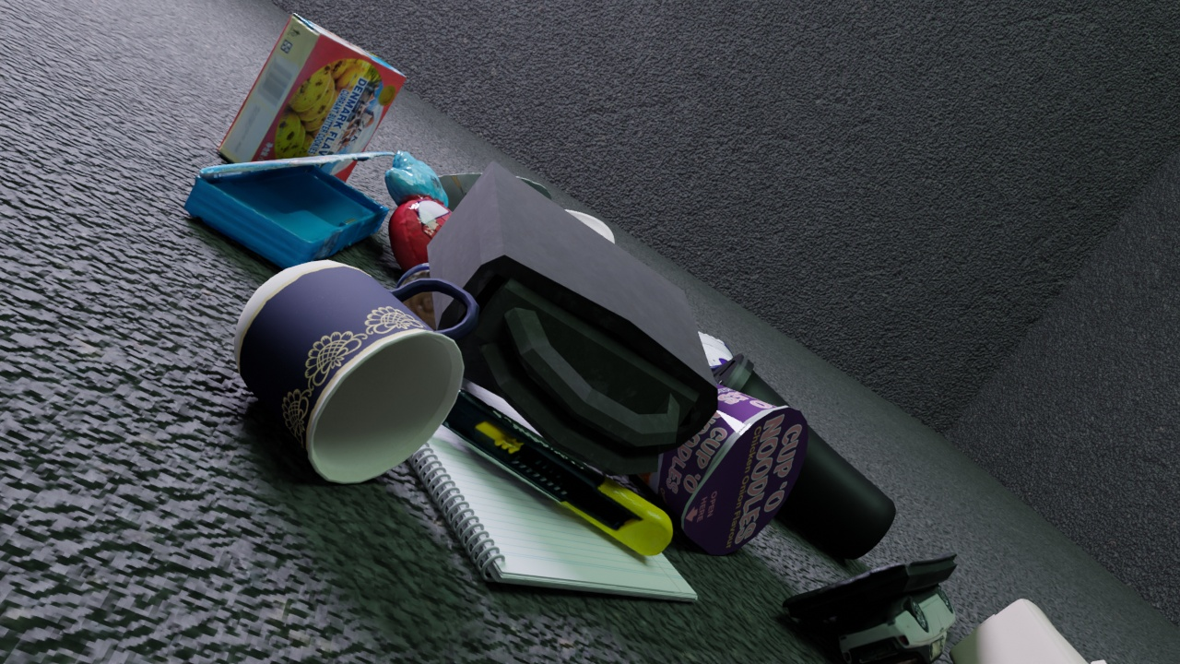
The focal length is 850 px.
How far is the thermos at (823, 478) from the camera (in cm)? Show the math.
Opposite edges: (715, 369), (884, 536)
Real size across the line of sight ≈ 23.0 cm
Size in the image = sqrt((884 - 715)^2 + (536 - 369)^2) = 238 px
Depth = focal length * real size / size in the image = 850 * 23.0 / 238 = 82.1 cm
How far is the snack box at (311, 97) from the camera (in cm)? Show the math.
Opposite edges: (305, 18), (228, 161)
Real size across the line of sight ≈ 15.4 cm
Size in the image = sqrt((305 - 228)^2 + (161 - 18)^2) = 162 px
Depth = focal length * real size / size in the image = 850 * 15.4 / 162 = 80.8 cm
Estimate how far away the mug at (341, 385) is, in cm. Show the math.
Opposite edges: (236, 326), (474, 325)
Real size across the line of sight ≈ 11.8 cm
Size in the image = sqrt((474 - 236)^2 + (326 - 325)^2) = 238 px
Depth = focal length * real size / size in the image = 850 * 11.8 / 238 = 42.1 cm
